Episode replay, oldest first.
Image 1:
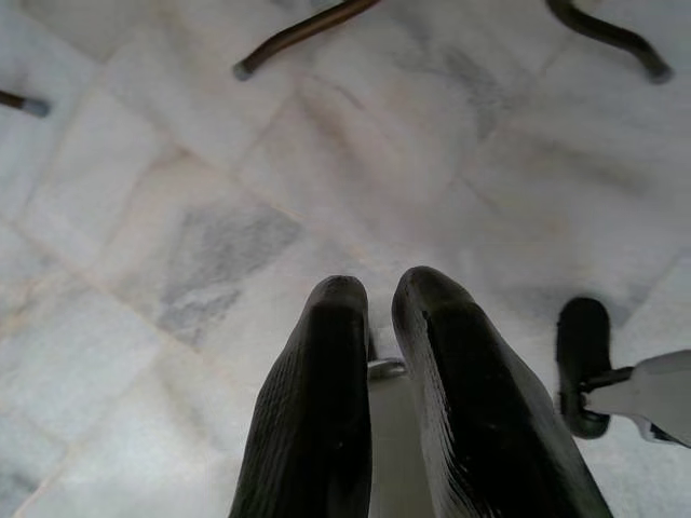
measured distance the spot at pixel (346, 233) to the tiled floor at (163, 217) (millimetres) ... 287
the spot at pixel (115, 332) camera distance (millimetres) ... 677
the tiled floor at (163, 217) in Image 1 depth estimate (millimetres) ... 682
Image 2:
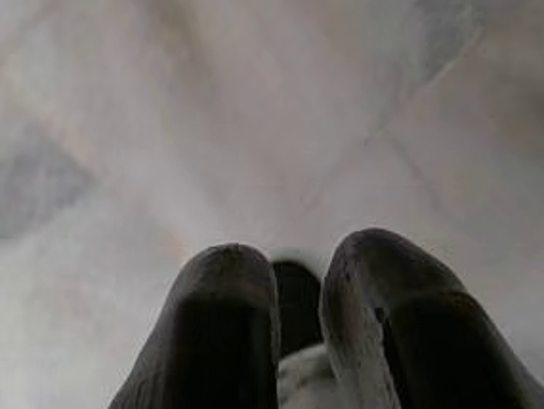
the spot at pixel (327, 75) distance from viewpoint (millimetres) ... 671
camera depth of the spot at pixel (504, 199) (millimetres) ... 660
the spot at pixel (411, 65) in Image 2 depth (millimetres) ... 670
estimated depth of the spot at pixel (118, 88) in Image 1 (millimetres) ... 717
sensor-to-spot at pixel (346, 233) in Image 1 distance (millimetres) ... 663
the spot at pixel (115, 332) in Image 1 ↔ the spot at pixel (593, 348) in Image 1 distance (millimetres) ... 703
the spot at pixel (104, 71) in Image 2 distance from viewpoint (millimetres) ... 673
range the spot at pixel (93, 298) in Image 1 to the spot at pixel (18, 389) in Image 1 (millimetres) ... 183
